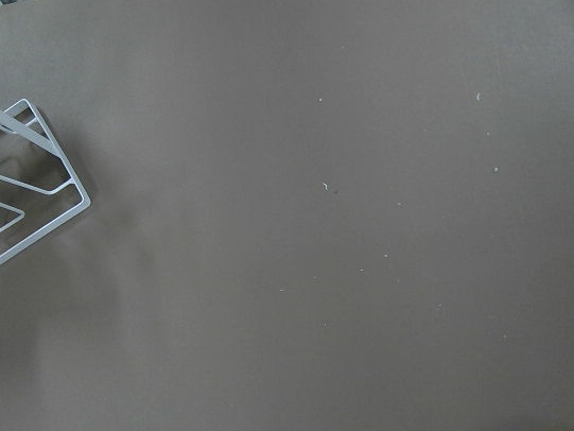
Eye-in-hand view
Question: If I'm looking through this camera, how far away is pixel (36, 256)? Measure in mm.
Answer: ~473 mm

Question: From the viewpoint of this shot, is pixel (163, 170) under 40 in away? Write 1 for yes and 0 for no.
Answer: 1

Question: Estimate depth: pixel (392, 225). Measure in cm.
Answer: ~44.9 cm

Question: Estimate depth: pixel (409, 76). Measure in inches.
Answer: ~18.7 in

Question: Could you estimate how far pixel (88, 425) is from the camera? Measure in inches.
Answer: ~17.2 in

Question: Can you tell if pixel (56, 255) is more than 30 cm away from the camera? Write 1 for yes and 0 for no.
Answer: 1

